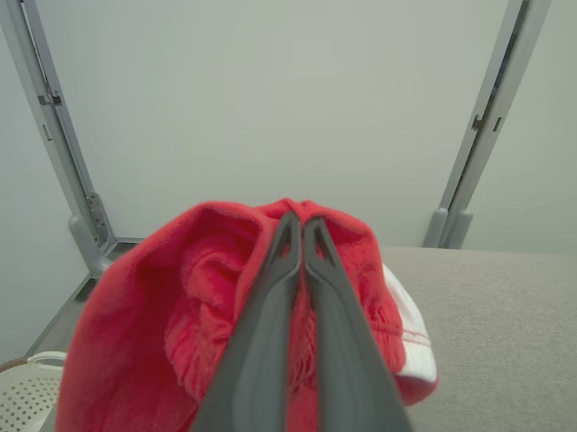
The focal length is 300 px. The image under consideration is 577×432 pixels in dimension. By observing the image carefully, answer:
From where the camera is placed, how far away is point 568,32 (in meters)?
0.553

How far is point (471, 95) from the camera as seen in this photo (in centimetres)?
63.9

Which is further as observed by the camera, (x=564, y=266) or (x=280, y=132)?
(x=280, y=132)

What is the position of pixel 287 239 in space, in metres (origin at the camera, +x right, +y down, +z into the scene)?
(0.000, 0.007, 0.094)

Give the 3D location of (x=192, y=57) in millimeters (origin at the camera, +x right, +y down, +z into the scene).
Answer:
(-206, -343, 619)

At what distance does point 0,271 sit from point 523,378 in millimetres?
791

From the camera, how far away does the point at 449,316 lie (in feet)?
1.151

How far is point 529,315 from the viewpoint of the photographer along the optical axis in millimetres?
354

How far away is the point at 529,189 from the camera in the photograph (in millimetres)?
754

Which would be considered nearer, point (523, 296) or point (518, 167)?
point (523, 296)

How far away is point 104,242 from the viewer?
0.877 metres

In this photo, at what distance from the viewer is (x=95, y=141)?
0.732 metres

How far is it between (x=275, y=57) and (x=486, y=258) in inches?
21.86

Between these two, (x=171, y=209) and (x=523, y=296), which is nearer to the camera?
(x=523, y=296)

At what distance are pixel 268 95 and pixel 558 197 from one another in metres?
0.816

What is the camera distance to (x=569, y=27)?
1.801ft

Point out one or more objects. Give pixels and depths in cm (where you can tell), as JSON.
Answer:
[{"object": "white perforated basket", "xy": [11, 396], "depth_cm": 49.7}, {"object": "red garment", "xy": [160, 312]}]

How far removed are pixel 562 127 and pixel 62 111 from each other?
119.7cm
